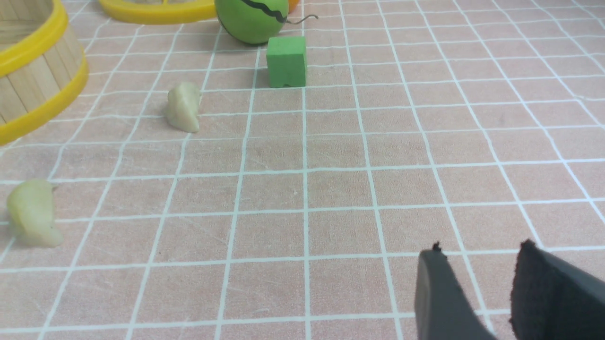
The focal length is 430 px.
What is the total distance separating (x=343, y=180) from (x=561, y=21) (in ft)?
1.163

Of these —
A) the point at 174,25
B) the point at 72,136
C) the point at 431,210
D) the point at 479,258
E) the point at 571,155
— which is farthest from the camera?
the point at 174,25

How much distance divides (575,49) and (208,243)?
407 mm

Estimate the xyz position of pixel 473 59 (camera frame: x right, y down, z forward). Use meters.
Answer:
(0.161, -0.118, 0.429)

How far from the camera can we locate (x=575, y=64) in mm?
414

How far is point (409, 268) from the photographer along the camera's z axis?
0.255m

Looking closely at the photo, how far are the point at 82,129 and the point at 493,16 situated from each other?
17.64 inches

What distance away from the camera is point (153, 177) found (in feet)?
1.053

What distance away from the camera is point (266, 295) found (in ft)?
0.804

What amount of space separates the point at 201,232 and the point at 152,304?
55 mm

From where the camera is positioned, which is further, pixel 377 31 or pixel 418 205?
pixel 377 31

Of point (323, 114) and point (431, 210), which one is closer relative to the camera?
point (431, 210)

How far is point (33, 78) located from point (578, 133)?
44.2cm

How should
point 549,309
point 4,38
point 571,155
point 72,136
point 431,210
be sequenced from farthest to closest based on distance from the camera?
point 4,38 > point 72,136 > point 571,155 > point 431,210 > point 549,309

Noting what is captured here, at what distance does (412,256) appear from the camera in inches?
10.27

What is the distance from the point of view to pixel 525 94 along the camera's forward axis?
38.1 cm

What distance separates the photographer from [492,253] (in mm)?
260

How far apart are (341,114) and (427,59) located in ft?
0.418

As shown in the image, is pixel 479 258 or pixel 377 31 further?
pixel 377 31

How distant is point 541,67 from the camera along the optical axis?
41.3 centimetres

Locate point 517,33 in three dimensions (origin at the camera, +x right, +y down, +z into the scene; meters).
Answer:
(0.222, -0.156, 0.464)

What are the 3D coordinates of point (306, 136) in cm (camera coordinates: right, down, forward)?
(-0.4, -3.4, 35.0)

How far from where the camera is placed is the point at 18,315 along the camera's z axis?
0.242 metres
